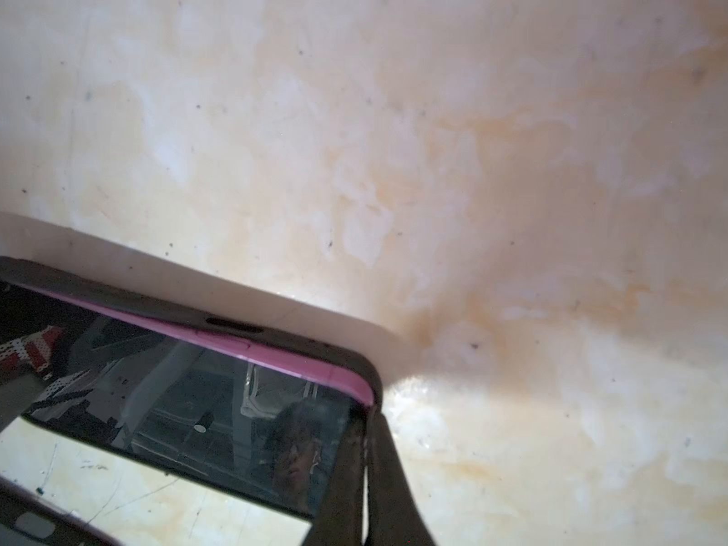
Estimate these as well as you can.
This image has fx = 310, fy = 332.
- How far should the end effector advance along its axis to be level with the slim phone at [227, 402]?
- 1.5 centimeters.
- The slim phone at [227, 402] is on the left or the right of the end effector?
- Left.
